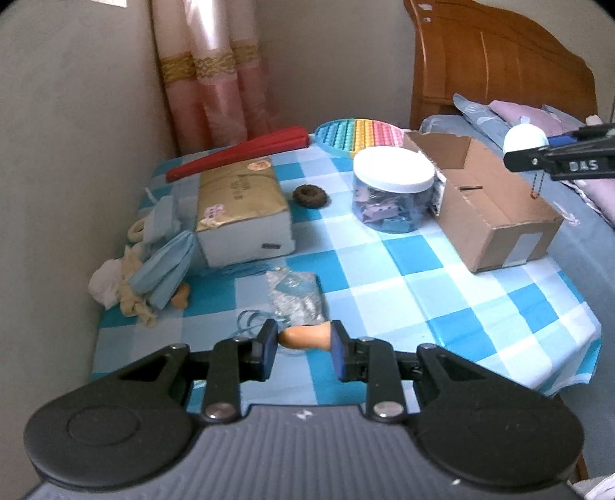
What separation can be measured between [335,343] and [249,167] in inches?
10.87

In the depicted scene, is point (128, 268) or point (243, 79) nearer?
point (128, 268)

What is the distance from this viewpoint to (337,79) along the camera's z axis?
3.486 feet

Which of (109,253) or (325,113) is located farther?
(325,113)

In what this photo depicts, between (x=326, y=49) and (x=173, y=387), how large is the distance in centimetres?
128.2

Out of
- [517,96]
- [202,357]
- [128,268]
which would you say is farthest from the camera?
[517,96]

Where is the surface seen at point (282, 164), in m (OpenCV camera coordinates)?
(-0.038, -0.160, 0.471)

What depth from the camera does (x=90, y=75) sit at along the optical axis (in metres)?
0.239

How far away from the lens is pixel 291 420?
0.057 m

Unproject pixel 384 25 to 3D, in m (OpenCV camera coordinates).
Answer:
(0.344, -1.006, 0.896)

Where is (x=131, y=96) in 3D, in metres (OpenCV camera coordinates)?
(-0.309, -0.288, 0.380)

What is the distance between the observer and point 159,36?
43.9cm

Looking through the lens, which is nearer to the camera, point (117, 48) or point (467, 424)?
point (467, 424)

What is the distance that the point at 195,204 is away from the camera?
402 millimetres

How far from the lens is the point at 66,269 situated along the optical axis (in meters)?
0.212

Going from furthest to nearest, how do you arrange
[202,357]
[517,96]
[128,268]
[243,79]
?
[517,96], [243,79], [128,268], [202,357]

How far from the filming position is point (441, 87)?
3.131 ft

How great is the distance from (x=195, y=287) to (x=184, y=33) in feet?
1.900

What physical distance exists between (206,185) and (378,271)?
0.219m

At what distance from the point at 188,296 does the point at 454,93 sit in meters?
1.291

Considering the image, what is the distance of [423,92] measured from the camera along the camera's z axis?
0.977 meters

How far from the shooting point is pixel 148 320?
25.2 centimetres

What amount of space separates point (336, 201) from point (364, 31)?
1.055 m
